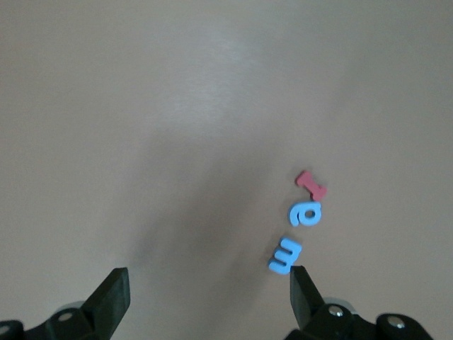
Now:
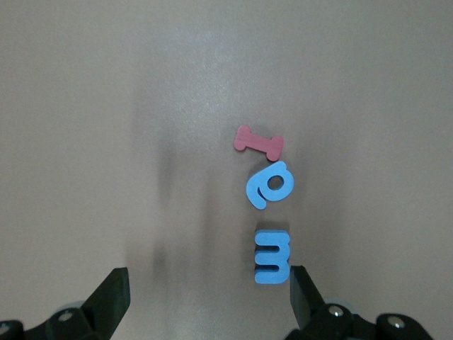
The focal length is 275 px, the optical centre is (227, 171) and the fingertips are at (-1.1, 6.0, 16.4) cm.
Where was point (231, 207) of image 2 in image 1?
[275, 216]
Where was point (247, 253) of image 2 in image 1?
[270, 248]
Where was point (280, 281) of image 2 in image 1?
[284, 273]
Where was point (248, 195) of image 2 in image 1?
[290, 214]
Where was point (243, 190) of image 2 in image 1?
[287, 209]
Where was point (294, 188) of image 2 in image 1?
[319, 222]
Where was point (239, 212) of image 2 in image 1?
[278, 221]
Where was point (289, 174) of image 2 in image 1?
[320, 213]
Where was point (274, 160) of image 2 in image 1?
[315, 200]
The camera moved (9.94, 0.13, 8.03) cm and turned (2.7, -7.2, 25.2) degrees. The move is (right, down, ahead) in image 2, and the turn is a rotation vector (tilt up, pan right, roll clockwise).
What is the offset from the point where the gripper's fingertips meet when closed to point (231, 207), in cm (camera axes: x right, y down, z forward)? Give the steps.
In image 1: (275, 216)
Lens distortion: small
Corrected for the turn = (275, 216) rotated by (-2.7, 7.2, -25.2) degrees = (329, 197)
Disparity in x = 329 - 231 = 98 px
Pixels from centre = 329 - 227 = 102 px
Depth = (focal length * move right - pixels from centre * move ahead) / disparity = (275 * 9.94 - 102 * 8.03) / 98 = (2733.5 - 819.06) / 98 = 1914.44 / 98 = 19.5 cm
Right of the camera = (x - centre x) * depth / focal length = (231 - 227) * 19.5 / 275 = 0.3 cm
Down from the camera = (y - centre y) * depth / focal length = (207 - 171) * 19.5 / 275 = 2.6 cm
Offset = (right, down, depth) - fingertips = (0.3, 2.6, 19.5) - (-1.1, 6.0, 16.4) = (1.4, -3.4, 3.1) cm
Would the fingertips close on that exact spot? no
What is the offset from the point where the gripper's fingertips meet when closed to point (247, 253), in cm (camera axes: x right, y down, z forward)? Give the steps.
In image 1: (270, 248)
Lens distortion: small
Corrected for the turn = (270, 248) rotated by (-2.7, 7.2, -25.2) degrees = (339, 230)
Disparity in x = 339 - 247 = 92 px
Pixels from centre = 339 - 227 = 112 px
Depth = (focal length * move right - pixels from centre * move ahead) / disparity = (275 * 9.94 - 112 * 8.03) / 92 = (2733.5 - 899.36) / 92 = 1834.14 / 92 = 19.9 cm
Right of the camera = (x - centre x) * depth / focal length = (247 - 227) * 19.9 / 275 = 1.4 cm
Down from the camera = (y - centre y) * depth / focal length = (253 - 171) * 19.9 / 275 = 5.9 cm
Offset = (right, down, depth) - fingertips = (1.4, 5.9, 19.9) - (-1.1, 6.0, 16.4) = (2.5, -0.1, 3.5) cm
Would the fingertips close on that exact spot? no
